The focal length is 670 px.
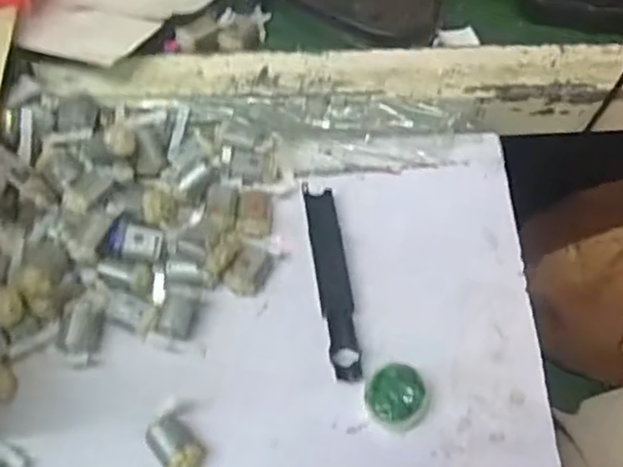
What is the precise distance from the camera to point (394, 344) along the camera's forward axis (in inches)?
14.69

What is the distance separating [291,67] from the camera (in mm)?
457

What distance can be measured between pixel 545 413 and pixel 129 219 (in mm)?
252

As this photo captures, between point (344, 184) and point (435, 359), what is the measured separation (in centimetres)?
12.6

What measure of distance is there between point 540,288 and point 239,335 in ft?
1.882

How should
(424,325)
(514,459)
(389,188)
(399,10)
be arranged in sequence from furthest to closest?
1. (399,10)
2. (389,188)
3. (424,325)
4. (514,459)

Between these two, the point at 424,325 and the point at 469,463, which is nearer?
the point at 469,463

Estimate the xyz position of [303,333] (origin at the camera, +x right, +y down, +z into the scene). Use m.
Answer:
(-0.004, 0.057, 0.385)

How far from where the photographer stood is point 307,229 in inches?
16.11

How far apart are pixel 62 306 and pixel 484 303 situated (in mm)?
236

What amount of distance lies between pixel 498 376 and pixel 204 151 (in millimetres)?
222

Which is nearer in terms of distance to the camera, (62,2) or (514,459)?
(514,459)

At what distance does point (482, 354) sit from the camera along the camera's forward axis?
368mm

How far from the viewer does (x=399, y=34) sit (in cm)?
47.6

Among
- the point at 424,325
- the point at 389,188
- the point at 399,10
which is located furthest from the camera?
the point at 399,10

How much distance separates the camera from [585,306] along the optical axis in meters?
0.832

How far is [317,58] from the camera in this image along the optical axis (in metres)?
0.462

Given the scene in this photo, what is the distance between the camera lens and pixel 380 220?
410 mm

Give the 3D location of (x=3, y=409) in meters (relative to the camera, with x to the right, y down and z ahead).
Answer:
(-0.156, 0.091, 0.366)

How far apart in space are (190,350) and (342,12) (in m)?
0.259

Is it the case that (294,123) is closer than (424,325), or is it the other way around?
(424,325)

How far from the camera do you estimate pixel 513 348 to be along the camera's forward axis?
1.204 feet

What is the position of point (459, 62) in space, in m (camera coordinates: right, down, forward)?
(0.102, -0.118, 0.454)
